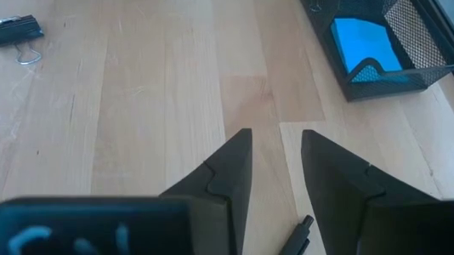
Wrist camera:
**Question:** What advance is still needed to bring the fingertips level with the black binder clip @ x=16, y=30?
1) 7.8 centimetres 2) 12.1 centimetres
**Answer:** 2) 12.1 centimetres

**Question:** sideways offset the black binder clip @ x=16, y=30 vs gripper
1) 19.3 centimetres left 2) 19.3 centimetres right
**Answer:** 1) 19.3 centimetres left

